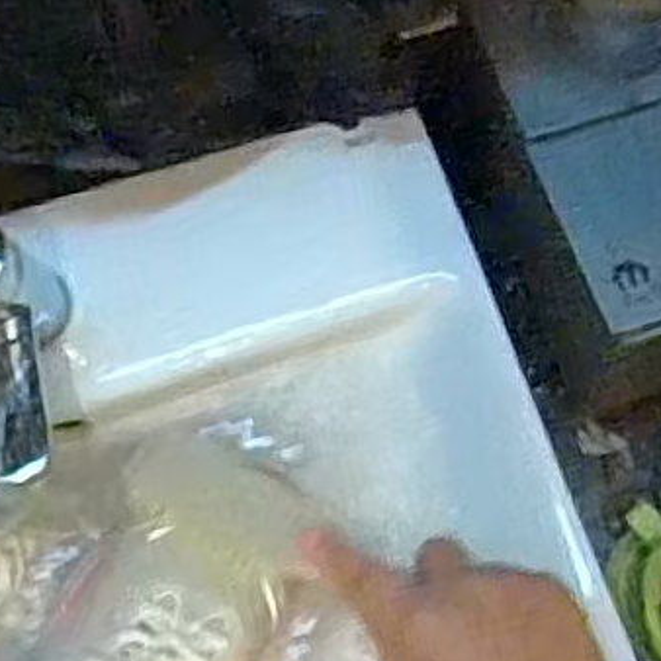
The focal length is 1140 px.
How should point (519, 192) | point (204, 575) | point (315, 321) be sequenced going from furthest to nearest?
1. point (519, 192)
2. point (315, 321)
3. point (204, 575)

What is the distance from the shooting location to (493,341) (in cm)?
57.9

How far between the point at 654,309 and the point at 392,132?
17.6 centimetres

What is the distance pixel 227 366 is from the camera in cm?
60.9

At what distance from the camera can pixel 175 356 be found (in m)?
0.61

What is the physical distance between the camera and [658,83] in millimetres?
603

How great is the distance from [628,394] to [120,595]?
317mm

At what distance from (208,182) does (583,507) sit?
0.949 ft

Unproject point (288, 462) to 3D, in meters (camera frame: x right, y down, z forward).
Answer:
(-0.021, 0.068, 0.595)

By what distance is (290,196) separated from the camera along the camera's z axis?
62.6 centimetres

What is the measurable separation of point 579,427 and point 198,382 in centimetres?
23.1

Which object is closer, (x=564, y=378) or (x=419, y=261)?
(x=419, y=261)

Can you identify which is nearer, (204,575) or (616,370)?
(204,575)

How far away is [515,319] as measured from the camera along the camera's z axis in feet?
2.26

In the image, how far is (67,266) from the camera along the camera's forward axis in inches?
23.79

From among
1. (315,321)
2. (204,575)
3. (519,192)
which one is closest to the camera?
(204,575)

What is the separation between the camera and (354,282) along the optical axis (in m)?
0.61

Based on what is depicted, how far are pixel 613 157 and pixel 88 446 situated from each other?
12.24 inches

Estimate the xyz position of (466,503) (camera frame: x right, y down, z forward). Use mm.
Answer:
(68, 86, 567)

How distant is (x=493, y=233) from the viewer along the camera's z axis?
0.69 meters

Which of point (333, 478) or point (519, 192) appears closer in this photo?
point (333, 478)

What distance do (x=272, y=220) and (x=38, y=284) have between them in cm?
12.4

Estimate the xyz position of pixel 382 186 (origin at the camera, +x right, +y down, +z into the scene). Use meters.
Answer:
(0.028, -0.078, 0.618)
